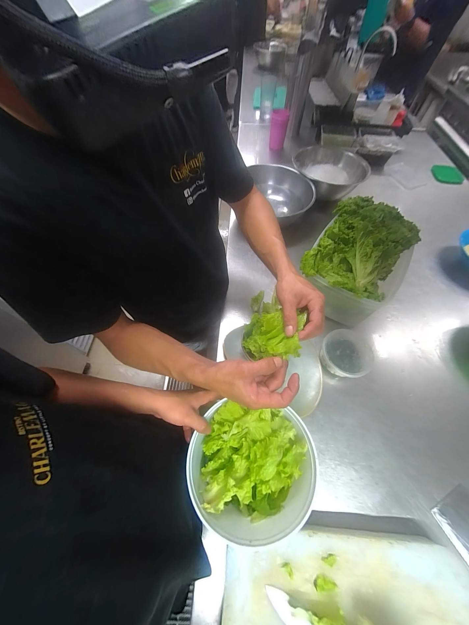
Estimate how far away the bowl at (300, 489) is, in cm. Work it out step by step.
Endpoints: (282, 410), (281, 540)
True size ~ 23.6 cm
Size in the image = sqrt((282 - 281)**2 + (540 - 410)**2) = 130 px
Focal length ~ 220 px
Depth = focal length * true size / size in the image = 220 * 23.6 / 130 = 39.9 cm
